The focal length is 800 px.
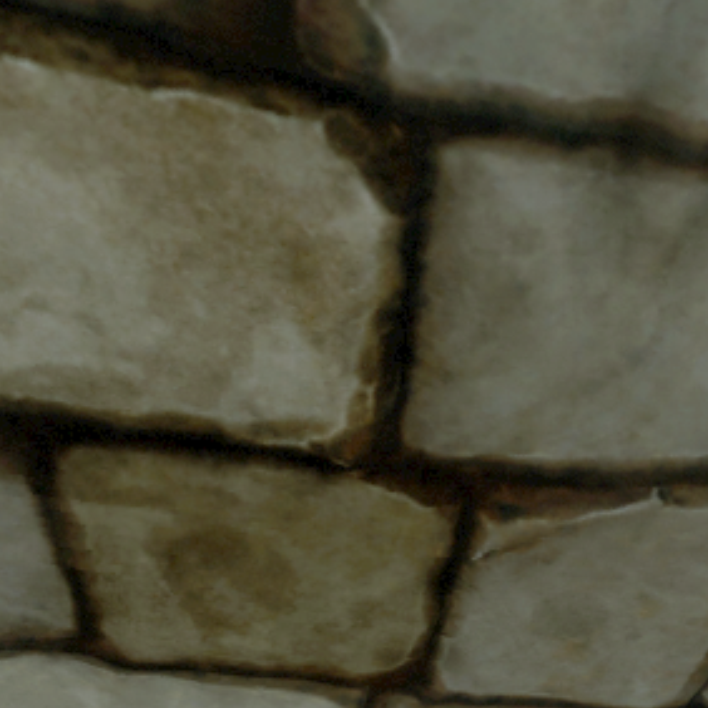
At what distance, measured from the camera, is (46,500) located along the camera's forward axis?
766 mm

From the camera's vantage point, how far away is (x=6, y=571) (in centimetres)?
84

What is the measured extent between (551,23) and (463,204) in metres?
0.12

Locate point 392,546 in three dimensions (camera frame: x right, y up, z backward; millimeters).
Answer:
(39, -187, -767)

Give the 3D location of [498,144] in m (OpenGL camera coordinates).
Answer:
(0.10, 0.13, -0.54)

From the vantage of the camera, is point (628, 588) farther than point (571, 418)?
Yes

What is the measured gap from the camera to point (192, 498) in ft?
2.46

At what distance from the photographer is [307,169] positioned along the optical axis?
559 millimetres

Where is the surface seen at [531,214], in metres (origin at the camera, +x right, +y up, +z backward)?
(0.12, 0.09, -0.56)

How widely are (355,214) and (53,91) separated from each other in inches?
7.2

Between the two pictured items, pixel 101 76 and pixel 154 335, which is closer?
pixel 101 76

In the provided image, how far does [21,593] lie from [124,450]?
0.25 metres

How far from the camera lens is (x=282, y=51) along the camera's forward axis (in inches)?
20.6

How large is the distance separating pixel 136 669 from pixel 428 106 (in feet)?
2.29

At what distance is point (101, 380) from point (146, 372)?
0.13 ft

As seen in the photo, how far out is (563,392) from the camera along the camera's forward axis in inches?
25.2

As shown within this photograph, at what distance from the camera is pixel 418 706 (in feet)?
3.06

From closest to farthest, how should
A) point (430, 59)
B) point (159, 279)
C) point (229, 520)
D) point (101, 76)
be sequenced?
point (430, 59)
point (101, 76)
point (159, 279)
point (229, 520)

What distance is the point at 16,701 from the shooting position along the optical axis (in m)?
0.98

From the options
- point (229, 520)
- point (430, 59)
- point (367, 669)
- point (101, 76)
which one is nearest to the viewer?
point (430, 59)

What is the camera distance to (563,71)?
508 millimetres

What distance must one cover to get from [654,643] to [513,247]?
20.6 inches

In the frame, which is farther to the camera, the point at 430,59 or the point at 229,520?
the point at 229,520
